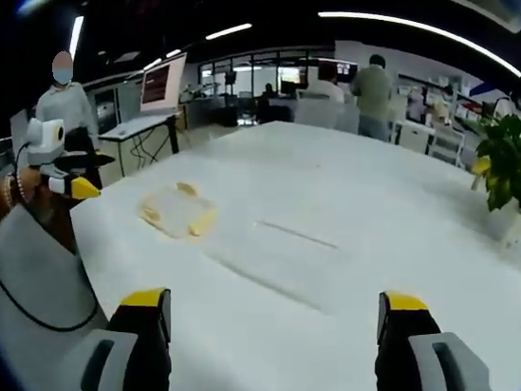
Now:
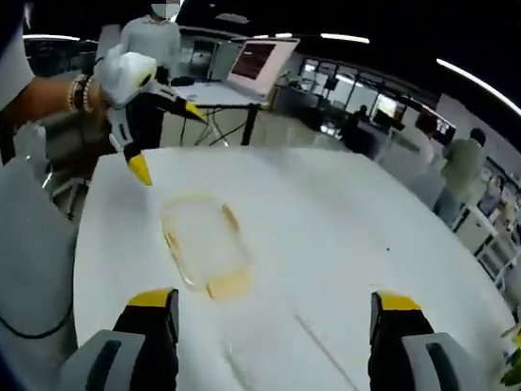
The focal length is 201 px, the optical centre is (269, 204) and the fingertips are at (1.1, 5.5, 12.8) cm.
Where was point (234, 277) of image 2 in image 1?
[205, 218]
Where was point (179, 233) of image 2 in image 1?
[155, 209]
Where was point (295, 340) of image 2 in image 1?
[269, 235]
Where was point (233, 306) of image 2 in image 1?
[212, 233]
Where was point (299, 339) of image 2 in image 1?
[272, 234]
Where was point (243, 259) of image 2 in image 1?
[207, 208]
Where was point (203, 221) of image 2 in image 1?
[168, 200]
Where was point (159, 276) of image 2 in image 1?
[153, 245]
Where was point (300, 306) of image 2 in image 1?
[265, 216]
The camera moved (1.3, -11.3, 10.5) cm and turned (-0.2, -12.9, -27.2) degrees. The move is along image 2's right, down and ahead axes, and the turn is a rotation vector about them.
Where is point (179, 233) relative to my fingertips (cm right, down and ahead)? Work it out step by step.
Same point in image 1: (155, 209)
Lens distortion: too large to triangulate
Depth ≈ 29.4 cm
Right of the camera ≈ -14.2 cm
Down from the camera ≈ 4.6 cm
Offset = (right, down, depth) − fingertips = (-14.2, 4.6, 29.4) − (1.1, 5.5, 12.8) = (-15.3, -0.9, 16.6) cm
Is that point where the fingertips would close? no
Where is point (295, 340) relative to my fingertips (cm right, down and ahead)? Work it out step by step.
Same point in image 1: (269, 235)
Lens distortion: too large to triangulate
Depth ≈ 21.0 cm
Right of the camera ≈ 3.3 cm
Down from the camera ≈ 17.1 cm
Offset = (right, down, depth) − fingertips = (3.3, 17.1, 21.0) − (1.1, 5.5, 12.8) = (2.2, 11.6, 8.2) cm
Is that point where the fingertips would close? no
